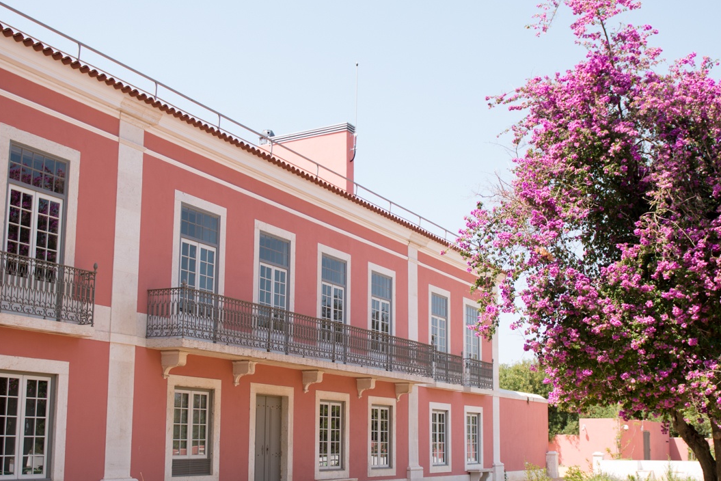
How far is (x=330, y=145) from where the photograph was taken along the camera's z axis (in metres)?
24.9

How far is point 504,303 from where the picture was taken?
14.1 m

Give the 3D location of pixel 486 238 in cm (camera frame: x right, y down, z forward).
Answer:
(223, -3, 1445)

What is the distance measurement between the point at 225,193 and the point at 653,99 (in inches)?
344

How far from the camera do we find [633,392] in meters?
13.2

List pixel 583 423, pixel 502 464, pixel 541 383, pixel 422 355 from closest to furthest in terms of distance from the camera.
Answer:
pixel 541 383 < pixel 422 355 < pixel 502 464 < pixel 583 423

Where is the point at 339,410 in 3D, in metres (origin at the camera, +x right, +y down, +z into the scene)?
(-0.52, 4.34, 20.38)

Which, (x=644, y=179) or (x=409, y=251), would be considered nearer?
(x=644, y=179)

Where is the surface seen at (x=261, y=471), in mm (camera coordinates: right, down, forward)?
(-2182, 5074, 17521)

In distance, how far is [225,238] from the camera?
17040 millimetres

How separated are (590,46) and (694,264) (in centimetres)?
399

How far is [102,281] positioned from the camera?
46.2ft

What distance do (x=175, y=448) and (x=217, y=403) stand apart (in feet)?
4.38

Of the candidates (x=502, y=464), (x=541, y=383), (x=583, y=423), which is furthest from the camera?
(x=583, y=423)

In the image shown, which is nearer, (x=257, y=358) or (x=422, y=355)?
(x=257, y=358)

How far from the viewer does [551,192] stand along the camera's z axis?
13.5m

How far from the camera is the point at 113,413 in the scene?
13.8 m

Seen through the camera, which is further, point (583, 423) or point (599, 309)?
point (583, 423)

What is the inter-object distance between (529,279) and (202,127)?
23.9ft

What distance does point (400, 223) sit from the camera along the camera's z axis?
2384 cm

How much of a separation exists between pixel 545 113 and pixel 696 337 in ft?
14.7

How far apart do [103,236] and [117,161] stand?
57.8 inches

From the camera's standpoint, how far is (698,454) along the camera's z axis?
574 inches
